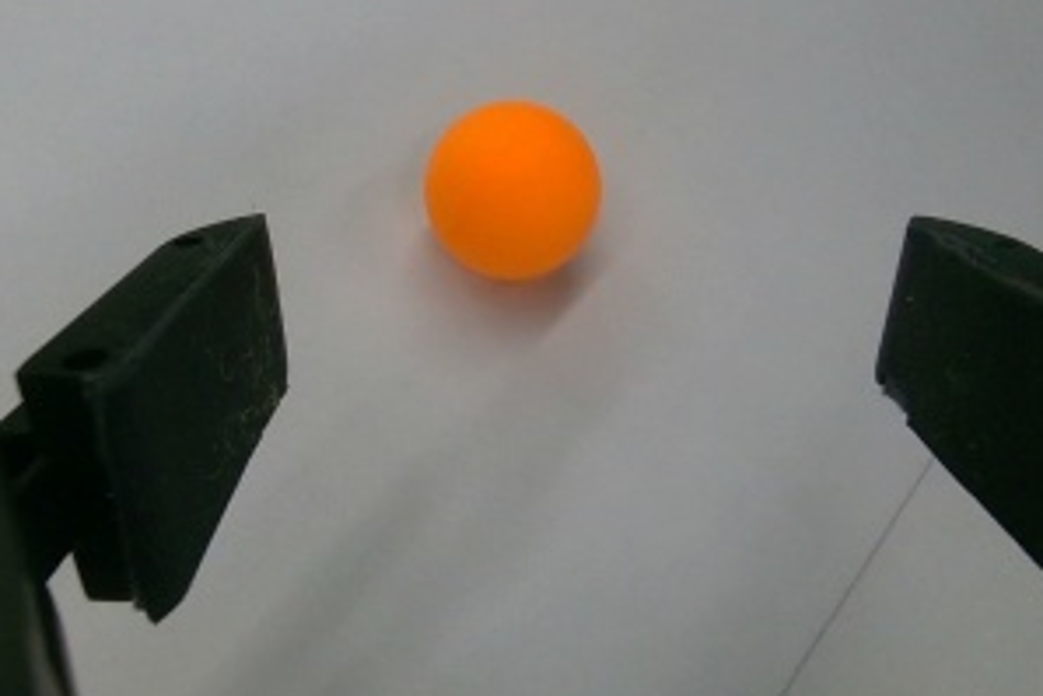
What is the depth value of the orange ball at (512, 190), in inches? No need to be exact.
Around 6 inches
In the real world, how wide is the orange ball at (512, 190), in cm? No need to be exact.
Around 4 centimetres
